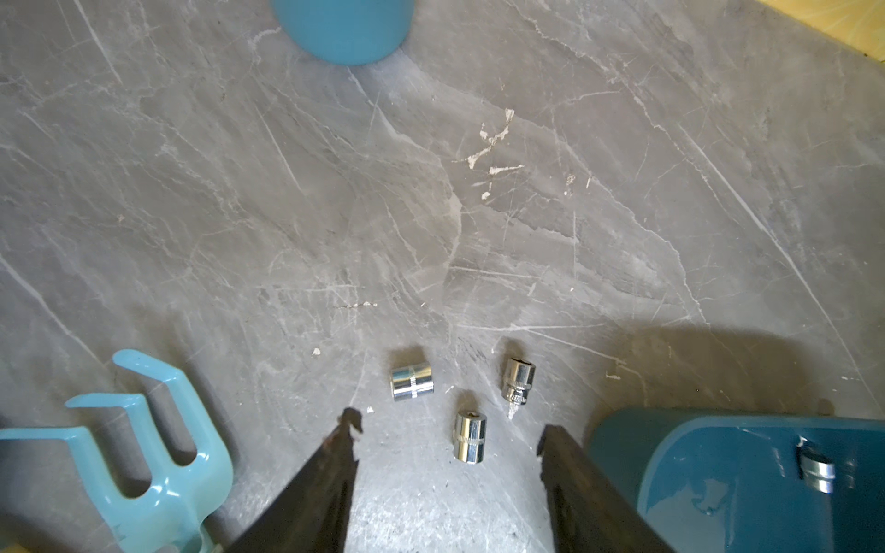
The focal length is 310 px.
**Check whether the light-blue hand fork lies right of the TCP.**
No

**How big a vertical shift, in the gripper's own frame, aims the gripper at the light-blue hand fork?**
Down 10.1 cm

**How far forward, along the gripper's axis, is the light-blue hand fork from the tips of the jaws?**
2.9 cm

